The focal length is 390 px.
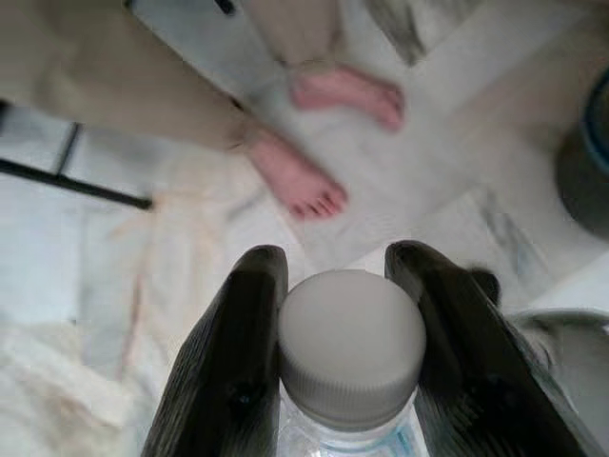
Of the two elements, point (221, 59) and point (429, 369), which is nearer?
point (429, 369)

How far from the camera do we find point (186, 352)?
0.209 ft

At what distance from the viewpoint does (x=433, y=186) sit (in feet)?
2.140

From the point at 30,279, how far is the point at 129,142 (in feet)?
1.244

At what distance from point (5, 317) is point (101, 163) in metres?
0.411

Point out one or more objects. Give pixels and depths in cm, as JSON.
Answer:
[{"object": "white-capped bottle", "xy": [351, 347], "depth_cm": 6.8}]

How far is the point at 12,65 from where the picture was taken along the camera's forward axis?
30.6 cm

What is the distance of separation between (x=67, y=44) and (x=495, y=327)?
0.399 metres

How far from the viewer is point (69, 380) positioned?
79.5 centimetres

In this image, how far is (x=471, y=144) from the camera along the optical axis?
0.649 meters

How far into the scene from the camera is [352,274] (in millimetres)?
81

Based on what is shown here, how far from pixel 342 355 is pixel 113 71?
407 millimetres

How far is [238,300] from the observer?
0.069 meters

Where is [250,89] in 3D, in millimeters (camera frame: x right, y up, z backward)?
(-111, 265, -757)

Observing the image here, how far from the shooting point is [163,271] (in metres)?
0.756

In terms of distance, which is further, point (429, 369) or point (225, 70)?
point (225, 70)

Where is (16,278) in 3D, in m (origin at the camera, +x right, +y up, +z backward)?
(-0.650, -0.122, -0.853)

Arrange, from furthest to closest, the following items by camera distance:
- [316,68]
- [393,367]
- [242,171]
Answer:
[242,171]
[316,68]
[393,367]
